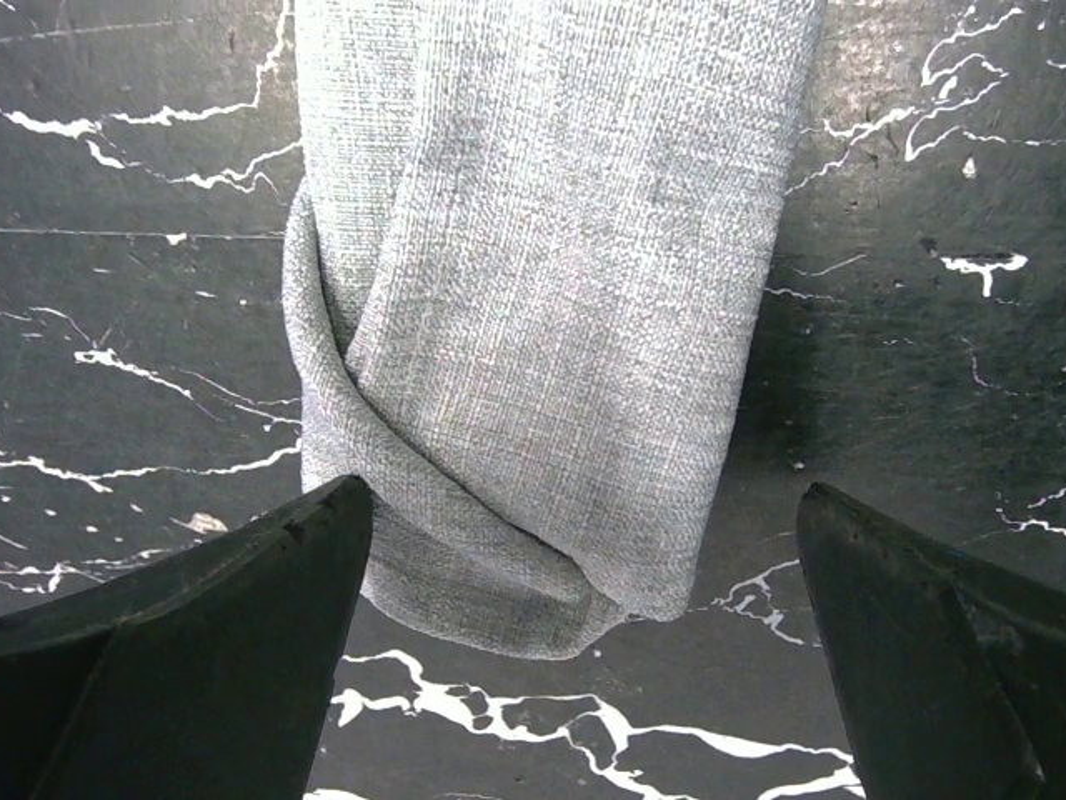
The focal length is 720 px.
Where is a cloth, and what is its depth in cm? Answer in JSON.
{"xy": [550, 140], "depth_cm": 11.7}
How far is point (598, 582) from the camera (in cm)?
14.6
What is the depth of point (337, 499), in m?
0.131
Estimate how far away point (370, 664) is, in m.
0.188
